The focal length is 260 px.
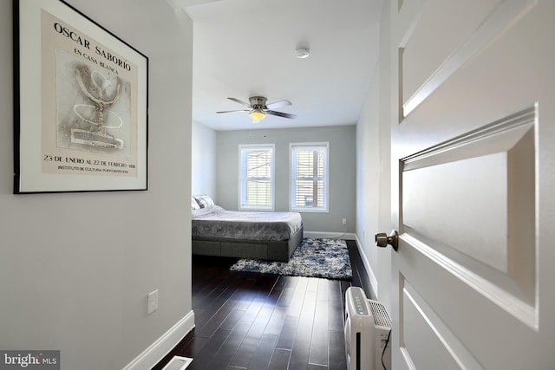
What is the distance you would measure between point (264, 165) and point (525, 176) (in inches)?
226

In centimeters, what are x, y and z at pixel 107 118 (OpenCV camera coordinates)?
(-87, -34, 131)

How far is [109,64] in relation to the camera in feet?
4.32

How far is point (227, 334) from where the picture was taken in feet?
6.59

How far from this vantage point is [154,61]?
5.43 feet

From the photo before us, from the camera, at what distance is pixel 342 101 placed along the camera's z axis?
397 centimetres

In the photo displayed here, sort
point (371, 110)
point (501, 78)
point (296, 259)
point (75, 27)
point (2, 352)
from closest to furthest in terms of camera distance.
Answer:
point (501, 78) < point (2, 352) < point (75, 27) < point (371, 110) < point (296, 259)

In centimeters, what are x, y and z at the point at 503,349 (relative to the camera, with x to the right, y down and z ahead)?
(32, 23, 36)

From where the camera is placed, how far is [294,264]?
3.69 metres

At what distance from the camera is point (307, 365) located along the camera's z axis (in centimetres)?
167

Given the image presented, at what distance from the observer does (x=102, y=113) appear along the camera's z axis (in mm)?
1281

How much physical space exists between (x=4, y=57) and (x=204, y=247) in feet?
11.4

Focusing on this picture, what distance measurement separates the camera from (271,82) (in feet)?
10.6

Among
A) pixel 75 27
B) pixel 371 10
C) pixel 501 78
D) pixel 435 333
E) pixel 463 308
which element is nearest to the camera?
pixel 501 78

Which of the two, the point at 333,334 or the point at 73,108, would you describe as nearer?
the point at 73,108

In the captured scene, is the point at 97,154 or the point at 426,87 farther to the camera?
the point at 97,154

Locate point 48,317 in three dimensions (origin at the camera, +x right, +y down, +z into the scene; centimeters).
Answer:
(-95, 55, 107)

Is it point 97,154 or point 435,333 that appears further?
point 97,154

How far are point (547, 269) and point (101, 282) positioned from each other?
63.8 inches

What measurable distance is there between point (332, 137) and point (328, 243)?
2.27 metres

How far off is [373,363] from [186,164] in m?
1.74

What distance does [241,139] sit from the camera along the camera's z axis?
6.07 m

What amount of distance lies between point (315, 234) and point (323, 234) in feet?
0.56
